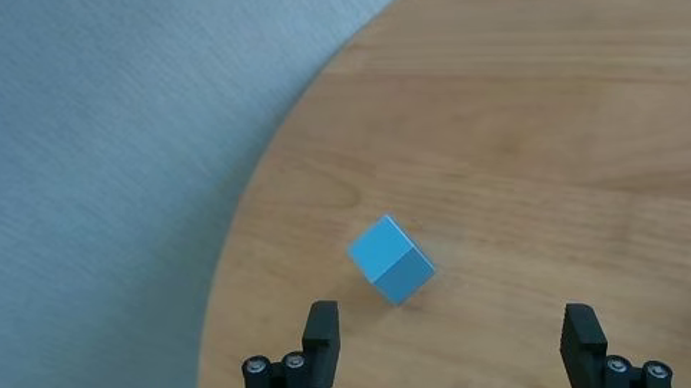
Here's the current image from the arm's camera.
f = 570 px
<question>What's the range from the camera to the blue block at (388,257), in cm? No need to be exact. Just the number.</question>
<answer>29</answer>
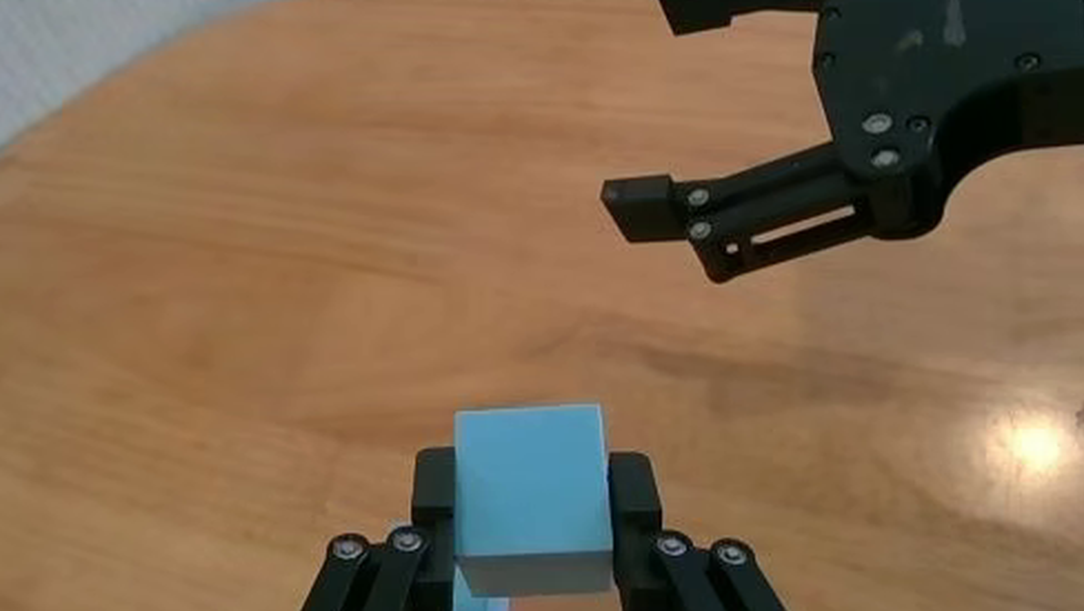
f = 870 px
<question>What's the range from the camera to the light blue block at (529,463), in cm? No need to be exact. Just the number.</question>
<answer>17</answer>
